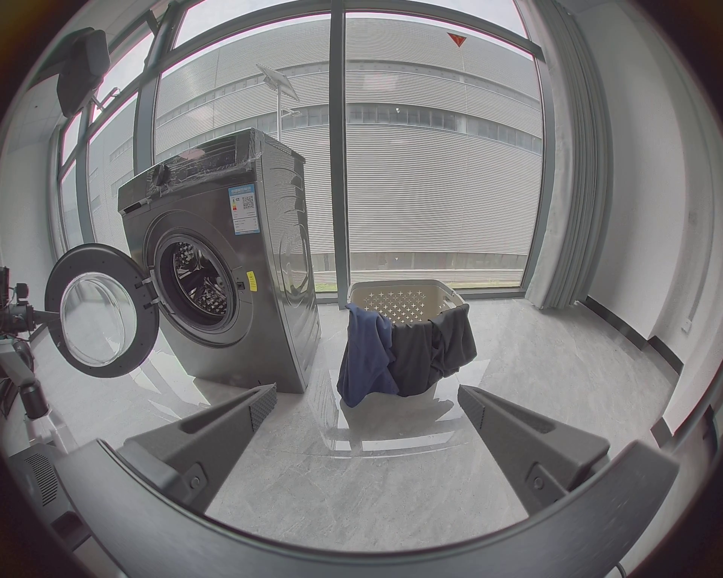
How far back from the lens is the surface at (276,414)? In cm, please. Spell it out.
Fifty-nine centimetres
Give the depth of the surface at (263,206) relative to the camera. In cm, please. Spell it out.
Forty centimetres
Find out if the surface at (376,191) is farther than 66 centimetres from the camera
Yes
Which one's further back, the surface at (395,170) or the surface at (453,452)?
The surface at (395,170)
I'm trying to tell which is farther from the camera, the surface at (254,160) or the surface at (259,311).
The surface at (259,311)
